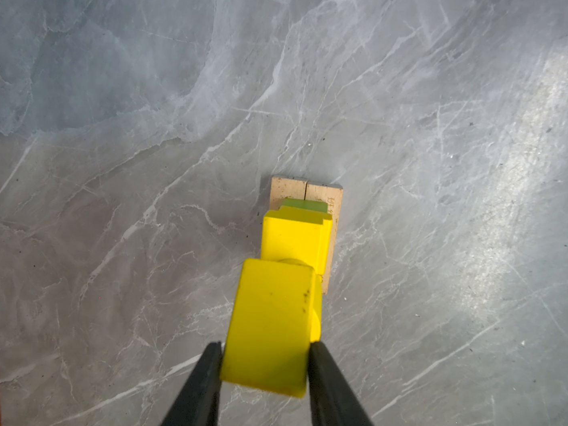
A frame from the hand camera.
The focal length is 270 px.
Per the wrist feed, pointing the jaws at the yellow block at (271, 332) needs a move up.
